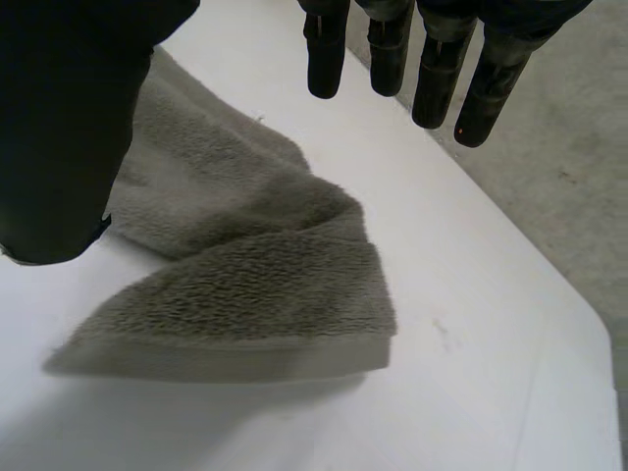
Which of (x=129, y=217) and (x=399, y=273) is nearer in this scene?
(x=129, y=217)

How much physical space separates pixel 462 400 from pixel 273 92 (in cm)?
37.5

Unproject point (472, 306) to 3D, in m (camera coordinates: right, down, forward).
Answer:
(0.175, 0.080, 0.416)

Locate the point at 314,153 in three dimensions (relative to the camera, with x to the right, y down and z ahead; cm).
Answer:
(0.4, -8.6, 42.6)

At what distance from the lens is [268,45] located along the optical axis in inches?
20.69

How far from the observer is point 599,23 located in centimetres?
52.0

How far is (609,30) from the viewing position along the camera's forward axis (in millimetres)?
516

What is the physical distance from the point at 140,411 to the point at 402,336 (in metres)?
0.213

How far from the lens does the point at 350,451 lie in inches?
9.43

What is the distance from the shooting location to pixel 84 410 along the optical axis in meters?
0.178

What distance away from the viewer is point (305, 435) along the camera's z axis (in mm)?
230

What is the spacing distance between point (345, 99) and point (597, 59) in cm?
35.2

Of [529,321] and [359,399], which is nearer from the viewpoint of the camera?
[359,399]

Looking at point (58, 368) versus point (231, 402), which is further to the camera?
point (231, 402)

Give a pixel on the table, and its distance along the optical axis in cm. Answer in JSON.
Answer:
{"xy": [451, 294], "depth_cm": 40.7}

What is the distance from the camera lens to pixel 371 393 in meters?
0.275

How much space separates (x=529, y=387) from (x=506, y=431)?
3.09 inches

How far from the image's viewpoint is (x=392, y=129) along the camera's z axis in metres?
0.604
